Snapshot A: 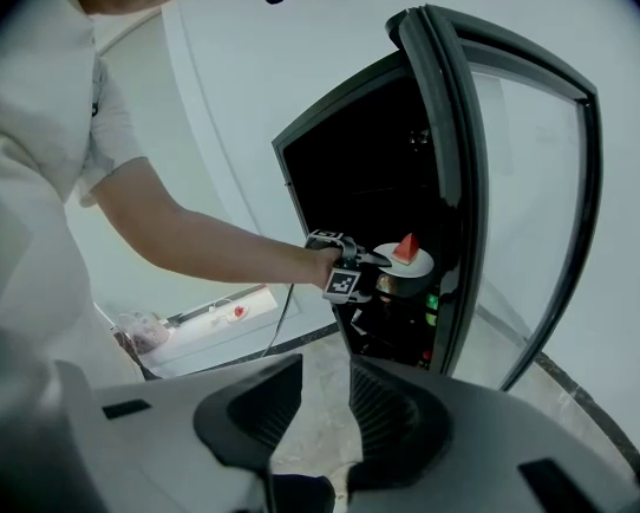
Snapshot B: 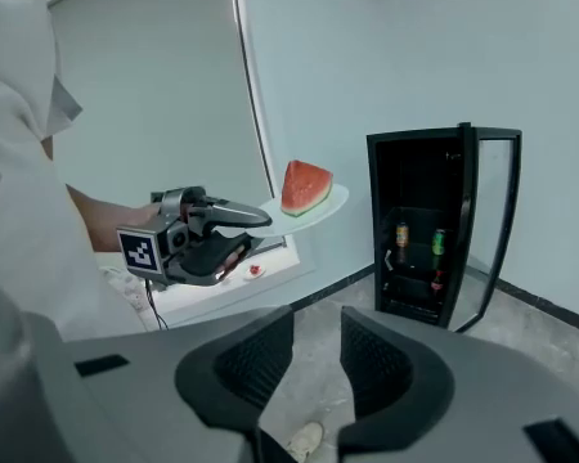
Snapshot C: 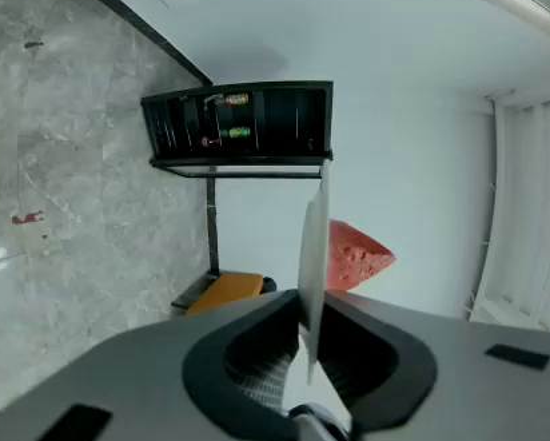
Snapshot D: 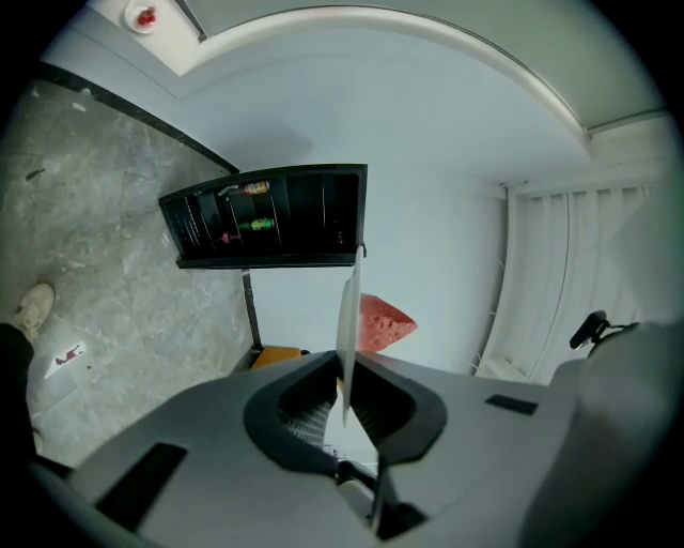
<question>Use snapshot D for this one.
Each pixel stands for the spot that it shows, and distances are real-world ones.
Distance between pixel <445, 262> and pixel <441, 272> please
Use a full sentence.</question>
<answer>In the real scene, pixel <445, 262> and pixel <441, 272> are separated by 10 cm, point to point.</answer>
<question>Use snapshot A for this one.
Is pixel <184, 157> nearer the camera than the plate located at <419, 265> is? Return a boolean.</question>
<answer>false</answer>
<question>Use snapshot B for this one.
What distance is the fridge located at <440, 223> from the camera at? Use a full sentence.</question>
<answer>The distance from the camera to the fridge located at <440, 223> comes out to 74 cm.</answer>
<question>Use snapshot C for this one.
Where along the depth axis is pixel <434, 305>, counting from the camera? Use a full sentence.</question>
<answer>Seen from the camera, pixel <434, 305> lies at a depth of 153 cm.</answer>
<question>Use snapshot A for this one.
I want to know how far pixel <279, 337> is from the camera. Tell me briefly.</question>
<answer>In camera coordinates, pixel <279, 337> has a depth of 101 cm.</answer>
